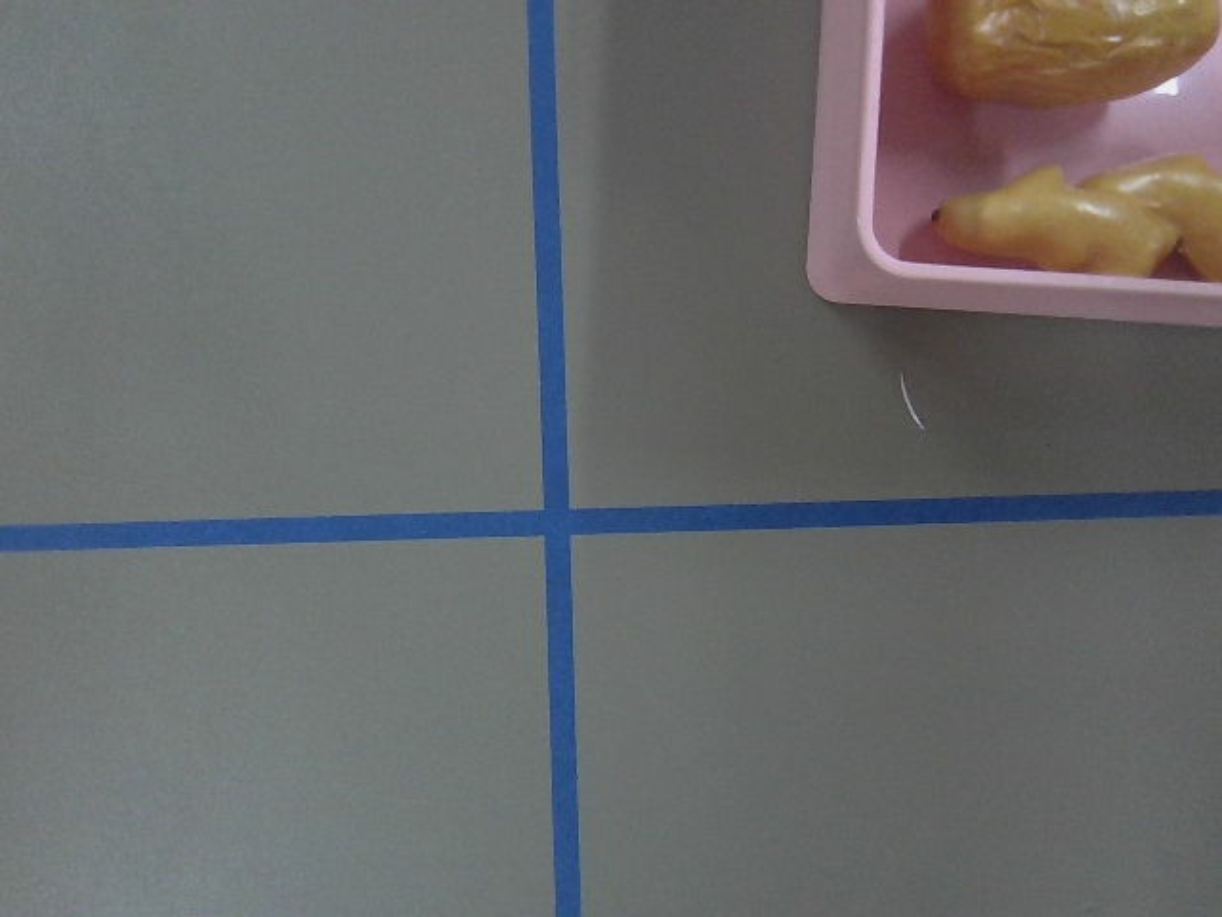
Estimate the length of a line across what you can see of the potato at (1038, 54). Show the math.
True size ≈ 8.9 cm
Endpoints: (932, 54), (1203, 54)
Size in the image = 1203 - 932 = 271 px
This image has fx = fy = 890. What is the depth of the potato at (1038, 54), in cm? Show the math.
Distance = focal length * true size / size in the image = 890 * 8.9 / 271 = 29.2 cm
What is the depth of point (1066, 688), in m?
0.349
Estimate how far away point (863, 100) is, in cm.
24.5
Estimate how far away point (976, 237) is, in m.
0.315
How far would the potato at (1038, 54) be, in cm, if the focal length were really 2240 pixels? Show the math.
Distance = focal length * true size / size in the image = 2240 * 8.9 / 271 = 73.6 cm
